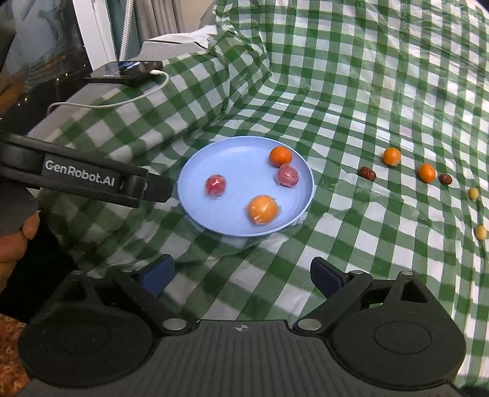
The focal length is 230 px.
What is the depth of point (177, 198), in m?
0.329
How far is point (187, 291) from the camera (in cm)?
25.2
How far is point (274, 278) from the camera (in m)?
0.261
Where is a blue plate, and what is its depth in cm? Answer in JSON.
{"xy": [240, 159], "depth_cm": 38.0}
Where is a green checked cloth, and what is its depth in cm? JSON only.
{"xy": [338, 80], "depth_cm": 47.7}
